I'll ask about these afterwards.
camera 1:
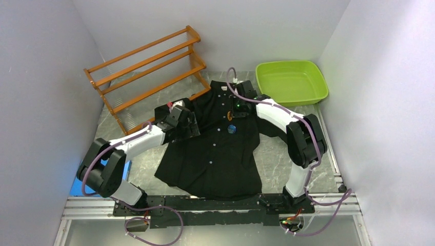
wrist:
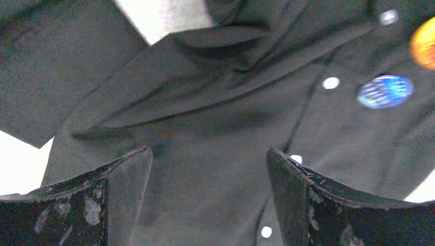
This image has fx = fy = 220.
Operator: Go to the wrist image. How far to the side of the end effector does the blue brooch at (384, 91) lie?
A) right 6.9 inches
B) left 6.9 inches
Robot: A
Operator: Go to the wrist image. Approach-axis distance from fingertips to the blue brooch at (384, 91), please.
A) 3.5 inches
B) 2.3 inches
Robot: A
